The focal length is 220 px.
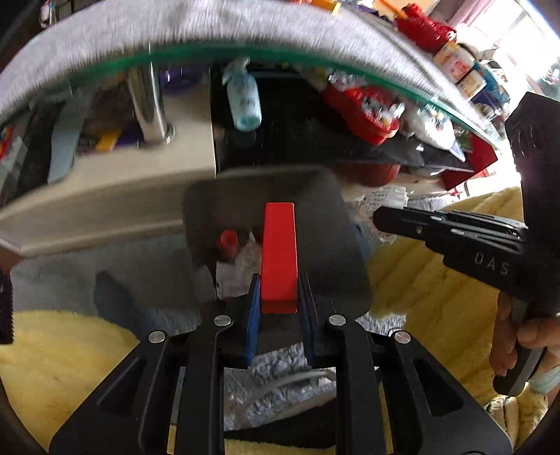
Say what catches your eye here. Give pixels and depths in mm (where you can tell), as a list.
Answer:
- red cap (228, 241)
- red block (279, 252): 125 mm
- yellow fluffy rug (438, 287): 220 mm
- pale blue bottle (243, 102): 251 mm
- red basket (358, 110): 313 mm
- dark grey bin (329, 195): 263 mm

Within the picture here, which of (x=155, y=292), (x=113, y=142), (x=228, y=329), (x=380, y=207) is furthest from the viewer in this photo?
(x=155, y=292)

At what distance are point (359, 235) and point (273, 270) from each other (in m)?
0.44

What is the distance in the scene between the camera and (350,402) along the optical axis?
40 mm

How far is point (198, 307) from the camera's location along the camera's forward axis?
0.37m

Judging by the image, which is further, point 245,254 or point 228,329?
point 245,254

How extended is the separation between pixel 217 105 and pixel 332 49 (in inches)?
8.49

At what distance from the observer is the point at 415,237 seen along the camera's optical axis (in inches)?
4.66

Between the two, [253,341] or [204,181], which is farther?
[204,181]

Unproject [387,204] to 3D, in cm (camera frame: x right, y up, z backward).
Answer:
(8.0, 1.6, -14.7)

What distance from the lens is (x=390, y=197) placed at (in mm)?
149

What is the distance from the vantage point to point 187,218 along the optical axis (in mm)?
206

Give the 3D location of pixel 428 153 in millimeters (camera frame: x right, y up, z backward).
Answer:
(386, 189, -447)

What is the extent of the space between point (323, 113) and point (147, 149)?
0.29m

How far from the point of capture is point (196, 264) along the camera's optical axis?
7.69 inches

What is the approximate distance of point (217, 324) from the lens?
7.5 cm

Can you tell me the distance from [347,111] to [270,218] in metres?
0.30

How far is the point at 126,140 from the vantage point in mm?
207
